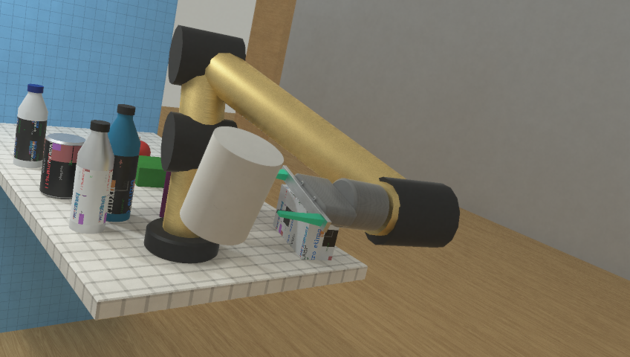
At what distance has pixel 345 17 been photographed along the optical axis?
17.584 ft

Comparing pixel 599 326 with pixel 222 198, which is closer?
pixel 222 198

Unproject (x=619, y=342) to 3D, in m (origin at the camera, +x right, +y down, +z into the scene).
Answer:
(1.369, 0.737, 2.601)

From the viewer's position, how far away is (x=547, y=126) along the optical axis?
394.1cm

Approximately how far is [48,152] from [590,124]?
352.2 cm

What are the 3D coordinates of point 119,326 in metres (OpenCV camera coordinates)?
(-0.627, 0.472, 1.849)

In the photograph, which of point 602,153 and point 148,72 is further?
point 602,153

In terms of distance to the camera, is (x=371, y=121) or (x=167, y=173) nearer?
(x=167, y=173)

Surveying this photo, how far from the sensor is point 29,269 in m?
1.674

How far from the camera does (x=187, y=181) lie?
0.913m

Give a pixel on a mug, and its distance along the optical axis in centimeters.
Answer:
(230, 186), 60.0 centimeters

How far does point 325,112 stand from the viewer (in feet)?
18.239

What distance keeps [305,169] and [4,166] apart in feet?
11.255

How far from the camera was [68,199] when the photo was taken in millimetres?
1083

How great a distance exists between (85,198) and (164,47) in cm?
88.8

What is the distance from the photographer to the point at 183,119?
0.893 m

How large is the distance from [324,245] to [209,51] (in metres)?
0.400

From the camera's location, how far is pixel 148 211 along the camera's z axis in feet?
3.657
